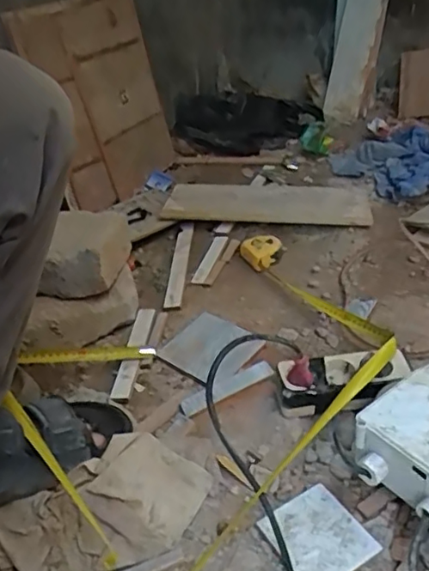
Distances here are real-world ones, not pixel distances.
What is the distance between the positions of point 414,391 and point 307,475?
5.78 inches

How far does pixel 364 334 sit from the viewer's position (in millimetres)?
771

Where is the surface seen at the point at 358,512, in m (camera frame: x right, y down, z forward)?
(0.145, 0.227, 0.584)

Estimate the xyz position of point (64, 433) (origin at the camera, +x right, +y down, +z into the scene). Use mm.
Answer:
(-158, 156, 611)

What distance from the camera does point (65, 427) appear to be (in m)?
0.618

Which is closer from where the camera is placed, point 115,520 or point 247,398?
point 115,520

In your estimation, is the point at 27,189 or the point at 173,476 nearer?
the point at 27,189

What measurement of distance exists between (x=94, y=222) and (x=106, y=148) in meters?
0.411

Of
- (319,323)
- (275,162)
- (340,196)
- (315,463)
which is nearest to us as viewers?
(315,463)

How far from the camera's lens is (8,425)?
0.596m

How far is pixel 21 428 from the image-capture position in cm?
60.5

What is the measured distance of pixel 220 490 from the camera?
61.9 cm

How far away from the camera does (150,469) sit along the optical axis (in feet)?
2.007

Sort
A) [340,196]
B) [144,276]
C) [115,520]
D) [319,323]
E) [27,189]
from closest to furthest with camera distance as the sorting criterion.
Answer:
[27,189] → [115,520] → [319,323] → [144,276] → [340,196]

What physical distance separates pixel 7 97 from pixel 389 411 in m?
0.445

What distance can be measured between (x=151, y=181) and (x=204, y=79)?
572 mm

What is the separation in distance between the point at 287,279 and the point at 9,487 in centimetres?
53.2

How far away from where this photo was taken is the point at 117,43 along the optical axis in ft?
3.907

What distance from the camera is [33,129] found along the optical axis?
0.405 metres

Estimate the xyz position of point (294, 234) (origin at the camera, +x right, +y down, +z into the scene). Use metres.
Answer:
(0.149, -0.095, 1.070)

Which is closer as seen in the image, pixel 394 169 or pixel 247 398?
pixel 247 398

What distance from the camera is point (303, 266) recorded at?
0.989m

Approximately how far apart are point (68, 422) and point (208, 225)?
0.561m
